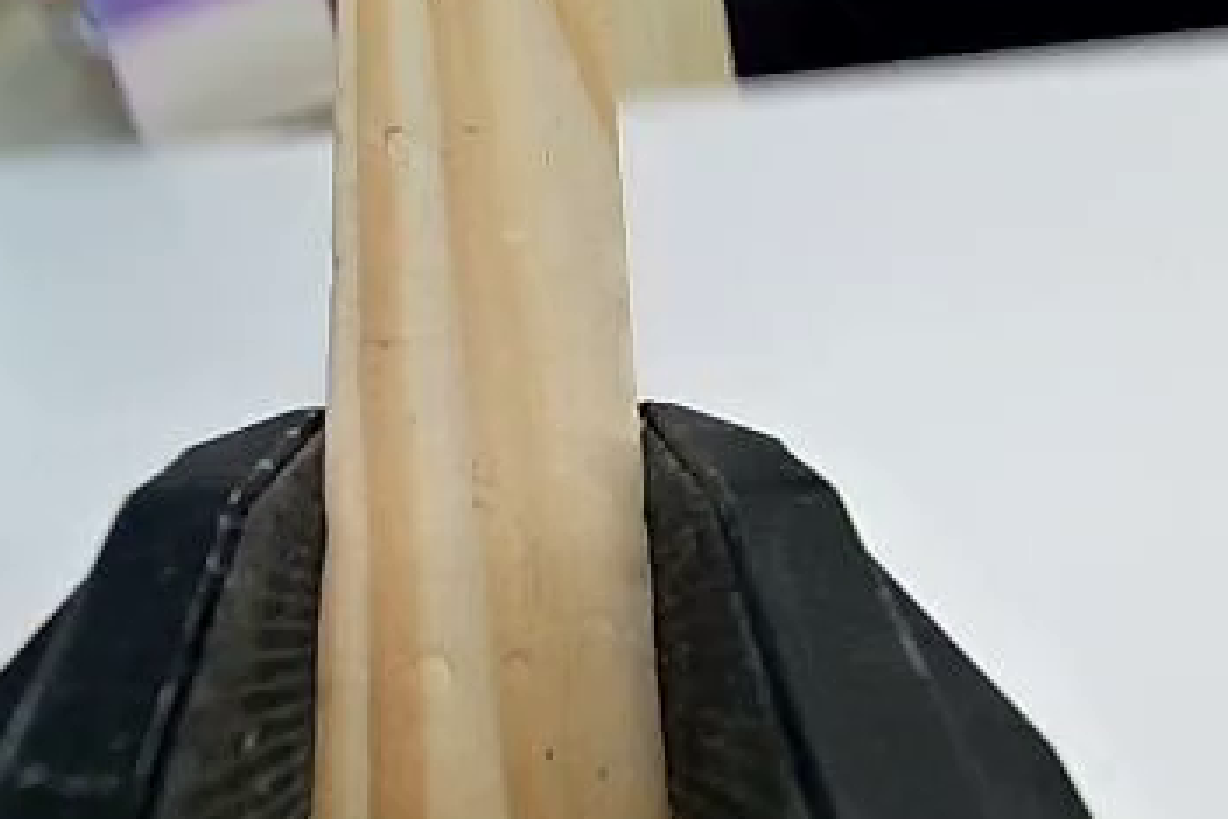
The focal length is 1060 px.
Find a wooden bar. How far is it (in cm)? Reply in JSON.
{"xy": [488, 621], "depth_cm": 8.7}
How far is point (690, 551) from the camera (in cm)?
7.7
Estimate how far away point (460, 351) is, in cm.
9.7
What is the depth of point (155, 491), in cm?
7.5
